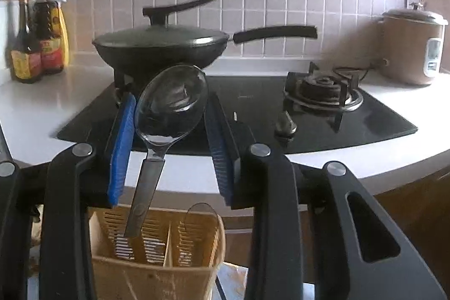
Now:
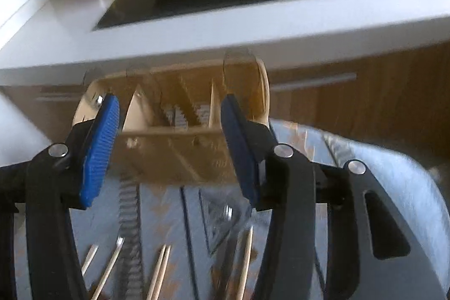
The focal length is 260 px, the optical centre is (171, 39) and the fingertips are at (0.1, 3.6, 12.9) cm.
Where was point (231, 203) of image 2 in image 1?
out of view
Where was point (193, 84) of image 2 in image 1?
[148, 221]
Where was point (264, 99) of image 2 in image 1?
[219, 248]
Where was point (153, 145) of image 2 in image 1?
[109, 269]
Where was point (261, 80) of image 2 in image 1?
[218, 231]
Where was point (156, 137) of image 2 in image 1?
[110, 264]
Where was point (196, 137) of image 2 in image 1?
[152, 271]
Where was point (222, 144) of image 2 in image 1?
[173, 278]
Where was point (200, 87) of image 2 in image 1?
[155, 225]
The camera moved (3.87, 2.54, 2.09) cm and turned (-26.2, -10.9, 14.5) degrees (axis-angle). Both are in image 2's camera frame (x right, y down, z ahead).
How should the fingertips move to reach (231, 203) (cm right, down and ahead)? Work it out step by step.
Same point in image 1: out of view, so can't triangulate
Depth ≈ 25.2 cm
Right of the camera ≈ 6.9 cm
Down from the camera ≈ 19.1 cm
From the fingertips = (right, down, depth) − fingertips = (6.9, 19.1, 25.2) − (0.1, 3.6, 12.9) = (6.8, 15.5, 12.3) cm
Between the fingers? no
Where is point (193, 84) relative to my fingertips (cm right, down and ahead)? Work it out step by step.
Same point in image 1: (148, 221)
Lens distortion: too large to triangulate
Depth ≈ 26.3 cm
Right of the camera = (x − centre x) × depth / focal length = (193 − 171) × 26.3 / 260 = 2.2 cm
Down from the camera = (y − centre y) × depth / focal length = (84 − 39) × 26.3 / 260 = 4.6 cm
From the fingertips = (right, down, depth) − fingertips = (2.2, 4.6, 26.3) − (0.1, 3.6, 12.9) = (2.1, 1.0, 13.4) cm
Between the fingers? no
